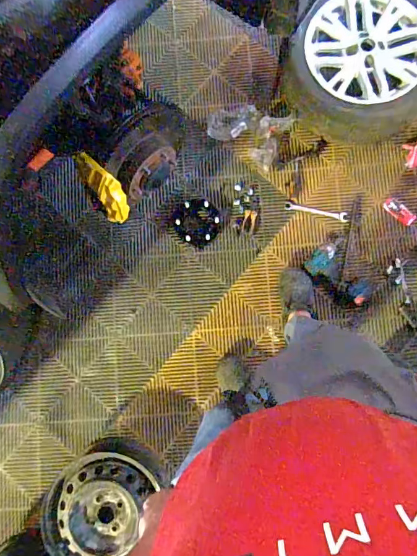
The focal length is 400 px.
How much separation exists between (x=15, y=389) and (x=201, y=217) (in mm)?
889

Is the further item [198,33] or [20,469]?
[198,33]

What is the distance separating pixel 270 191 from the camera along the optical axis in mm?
1494

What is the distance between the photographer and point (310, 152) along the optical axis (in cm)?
148.9

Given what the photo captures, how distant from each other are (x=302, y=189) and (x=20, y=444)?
135.2 cm

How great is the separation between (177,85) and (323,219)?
0.787 metres

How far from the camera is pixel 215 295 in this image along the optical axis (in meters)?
1.443

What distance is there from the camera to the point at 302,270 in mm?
1413

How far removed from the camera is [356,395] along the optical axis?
0.538 metres

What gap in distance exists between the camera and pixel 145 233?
1453 millimetres

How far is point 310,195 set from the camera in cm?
148.5

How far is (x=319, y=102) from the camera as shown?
4.696ft

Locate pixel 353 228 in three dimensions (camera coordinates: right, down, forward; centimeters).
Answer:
(53.1, -18.0, 146.3)

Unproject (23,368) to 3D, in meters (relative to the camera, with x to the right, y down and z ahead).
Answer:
(-0.646, 0.315, 1.397)

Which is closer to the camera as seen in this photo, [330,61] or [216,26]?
[330,61]

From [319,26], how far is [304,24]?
55 millimetres

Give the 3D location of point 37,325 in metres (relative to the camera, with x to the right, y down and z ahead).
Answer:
(-0.606, 0.170, 1.414)

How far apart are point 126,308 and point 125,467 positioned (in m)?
0.526

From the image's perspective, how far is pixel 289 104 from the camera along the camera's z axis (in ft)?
4.882

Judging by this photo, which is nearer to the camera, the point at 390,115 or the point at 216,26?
the point at 390,115

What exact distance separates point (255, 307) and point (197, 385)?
0.341 m
